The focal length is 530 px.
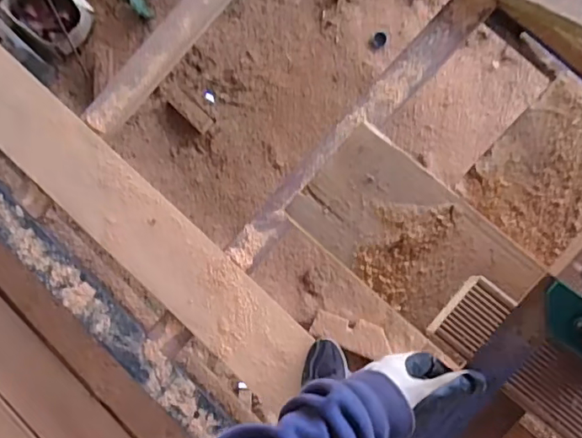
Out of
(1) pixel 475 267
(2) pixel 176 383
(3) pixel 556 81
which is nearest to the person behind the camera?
(1) pixel 475 267

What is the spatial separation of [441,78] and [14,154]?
167.2 cm

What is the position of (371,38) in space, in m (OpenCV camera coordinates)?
(0.329, -0.728, 2.348)

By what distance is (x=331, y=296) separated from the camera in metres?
2.15

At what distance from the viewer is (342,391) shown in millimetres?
391

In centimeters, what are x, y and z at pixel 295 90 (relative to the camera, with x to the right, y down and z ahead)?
(1.5, -52.2, 234.2)

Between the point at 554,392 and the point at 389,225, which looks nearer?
the point at 554,392

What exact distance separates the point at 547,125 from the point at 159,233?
928 millimetres

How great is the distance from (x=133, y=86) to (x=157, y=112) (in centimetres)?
101.7

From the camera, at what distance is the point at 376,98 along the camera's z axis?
133.1cm

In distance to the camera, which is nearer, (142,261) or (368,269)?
(368,269)

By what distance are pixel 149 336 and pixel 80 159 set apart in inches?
19.03

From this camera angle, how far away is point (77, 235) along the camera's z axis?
1565 millimetres

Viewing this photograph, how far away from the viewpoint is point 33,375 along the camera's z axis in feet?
4.62

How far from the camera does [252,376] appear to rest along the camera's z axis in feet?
3.96

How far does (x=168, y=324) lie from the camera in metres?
1.28

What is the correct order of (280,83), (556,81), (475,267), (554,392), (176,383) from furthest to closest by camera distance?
(280,83), (176,383), (556,81), (475,267), (554,392)

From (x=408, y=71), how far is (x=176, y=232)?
2.218 ft

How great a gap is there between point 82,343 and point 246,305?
52.3 centimetres

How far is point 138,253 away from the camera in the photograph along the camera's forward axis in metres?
1.32

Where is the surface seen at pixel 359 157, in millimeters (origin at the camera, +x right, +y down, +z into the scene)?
(78, -66, 626)

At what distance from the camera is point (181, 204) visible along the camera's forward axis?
2297mm

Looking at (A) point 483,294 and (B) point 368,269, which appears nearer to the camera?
(A) point 483,294
